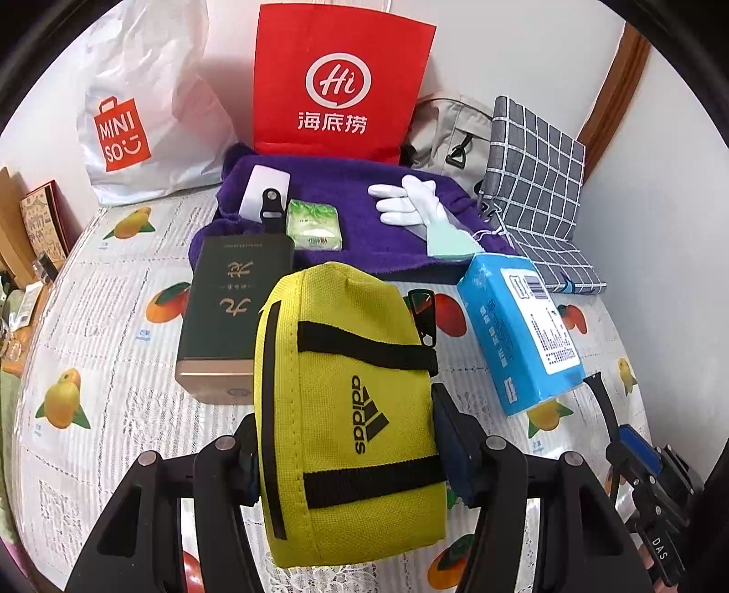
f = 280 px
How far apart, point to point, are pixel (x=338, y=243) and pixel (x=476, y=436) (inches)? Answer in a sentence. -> The straight-line distance between pixel (x=338, y=243) and pixel (x=476, y=436) is 9.1 inches.
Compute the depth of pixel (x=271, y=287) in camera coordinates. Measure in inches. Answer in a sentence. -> Judging by eye, pixel (x=271, y=287) is 7.3 inches from the camera.
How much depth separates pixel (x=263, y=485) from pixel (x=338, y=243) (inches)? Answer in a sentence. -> The depth of pixel (x=338, y=243) exceeds that of pixel (x=263, y=485) by 8.1 inches.
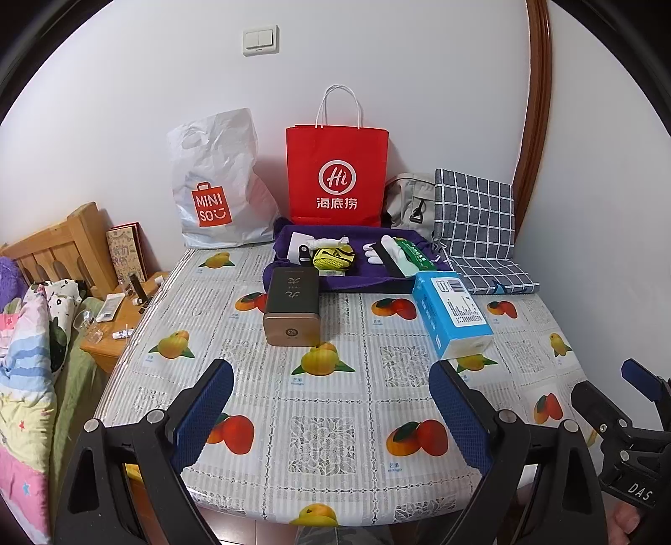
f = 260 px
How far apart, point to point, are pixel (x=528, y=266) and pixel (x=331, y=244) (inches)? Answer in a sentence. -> The straight-line distance between pixel (x=528, y=266) and pixel (x=331, y=244) is 26.8 inches.
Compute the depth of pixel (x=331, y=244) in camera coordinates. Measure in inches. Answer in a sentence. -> Judging by eye, pixel (x=331, y=244) is 19.7 inches from the camera.
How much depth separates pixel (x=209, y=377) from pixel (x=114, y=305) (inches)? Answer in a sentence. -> The depth of pixel (x=114, y=305) exceeds that of pixel (x=209, y=377) by 22.1 inches.
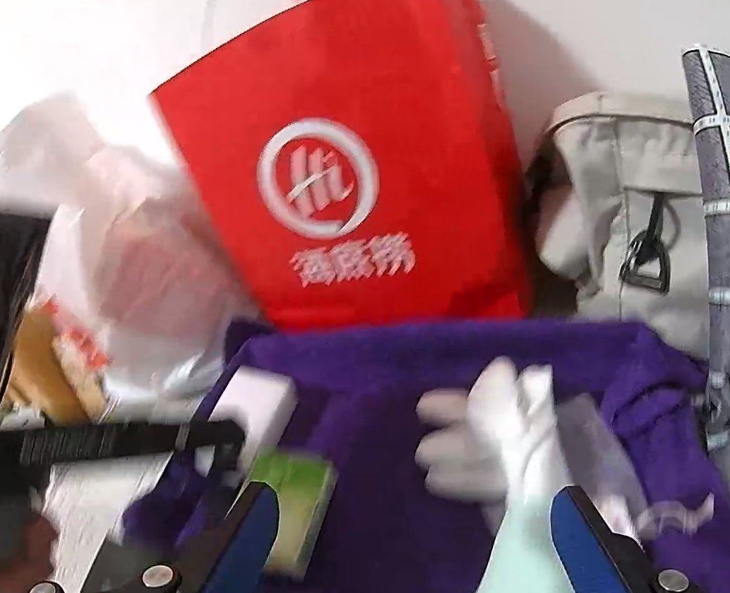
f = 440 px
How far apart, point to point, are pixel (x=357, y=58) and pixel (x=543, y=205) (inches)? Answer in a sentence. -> The straight-line distance between pixel (x=357, y=58) and pixel (x=543, y=205) is 6.5 inches.
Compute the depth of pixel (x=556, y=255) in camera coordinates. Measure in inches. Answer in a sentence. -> Judging by eye, pixel (x=556, y=255) is 11.0 inches from the camera.
